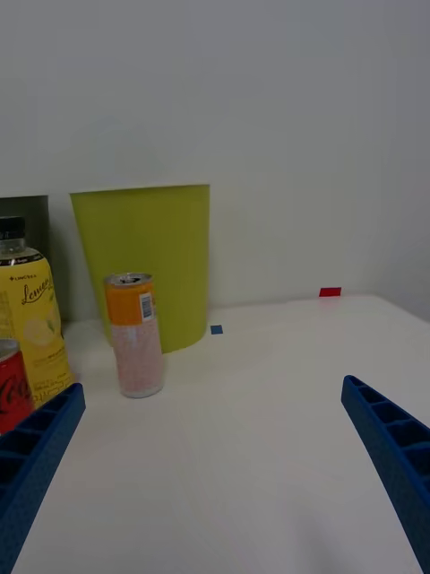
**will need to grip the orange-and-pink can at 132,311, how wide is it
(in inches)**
Approx. 1.9 in.

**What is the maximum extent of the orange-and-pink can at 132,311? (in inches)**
Approx. 5.5 in.

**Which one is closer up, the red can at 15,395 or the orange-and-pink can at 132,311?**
The red can.

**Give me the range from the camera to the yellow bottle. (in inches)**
Approx. 13.6 in.

